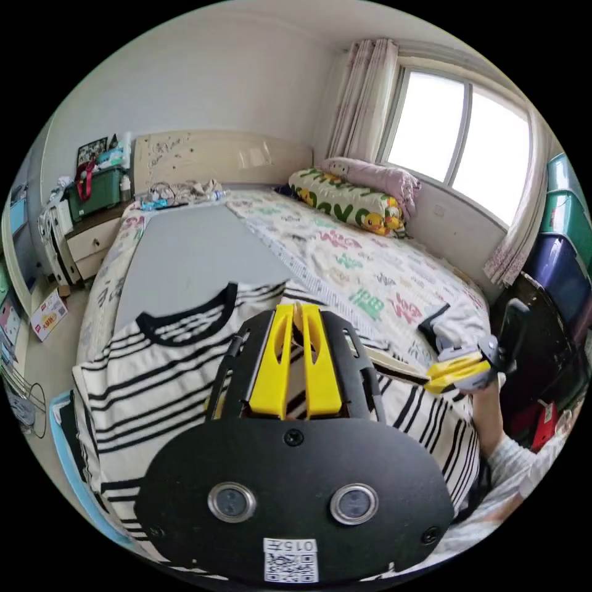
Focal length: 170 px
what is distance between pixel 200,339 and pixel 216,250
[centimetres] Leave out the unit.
49.5
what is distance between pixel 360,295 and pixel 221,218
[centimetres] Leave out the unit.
104.9
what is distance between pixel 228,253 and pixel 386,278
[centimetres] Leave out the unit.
80.7
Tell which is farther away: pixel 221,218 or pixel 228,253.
pixel 221,218
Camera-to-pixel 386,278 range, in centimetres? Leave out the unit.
86.3
